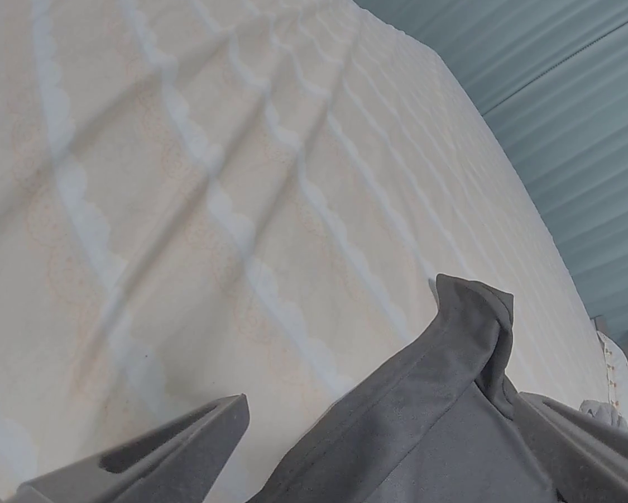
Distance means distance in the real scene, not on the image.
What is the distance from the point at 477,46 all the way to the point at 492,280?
1.375 m

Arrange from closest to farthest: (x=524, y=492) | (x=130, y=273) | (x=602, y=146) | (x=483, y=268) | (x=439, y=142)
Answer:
(x=130, y=273) → (x=524, y=492) → (x=483, y=268) → (x=439, y=142) → (x=602, y=146)

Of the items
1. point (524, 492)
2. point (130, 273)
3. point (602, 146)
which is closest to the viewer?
point (130, 273)

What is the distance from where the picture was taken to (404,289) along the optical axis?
22.6 cm

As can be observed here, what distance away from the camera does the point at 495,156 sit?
751 millimetres

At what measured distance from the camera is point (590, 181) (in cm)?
94.8

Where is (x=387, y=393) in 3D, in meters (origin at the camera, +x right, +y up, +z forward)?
(0.043, -0.089, 0.165)

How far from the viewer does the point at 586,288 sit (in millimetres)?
1114

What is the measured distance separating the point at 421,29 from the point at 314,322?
5.488 feet

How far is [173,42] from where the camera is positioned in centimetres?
18.6

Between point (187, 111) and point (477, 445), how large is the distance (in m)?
0.331

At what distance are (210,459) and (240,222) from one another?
11.8 centimetres

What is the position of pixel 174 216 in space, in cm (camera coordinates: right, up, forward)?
(-7.1, 1.7, 14.3)

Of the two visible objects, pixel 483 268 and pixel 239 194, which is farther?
pixel 483 268

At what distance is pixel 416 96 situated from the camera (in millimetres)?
480

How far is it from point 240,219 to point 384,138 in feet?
0.723

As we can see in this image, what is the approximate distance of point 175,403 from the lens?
0.110 meters

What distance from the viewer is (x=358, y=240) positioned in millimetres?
218

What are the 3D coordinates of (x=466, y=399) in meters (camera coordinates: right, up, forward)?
(0.122, -0.126, 0.201)

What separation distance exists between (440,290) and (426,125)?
1.055 feet

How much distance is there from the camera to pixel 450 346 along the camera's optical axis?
0.674 feet

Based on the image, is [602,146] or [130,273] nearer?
[130,273]

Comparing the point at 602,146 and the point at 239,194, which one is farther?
the point at 602,146
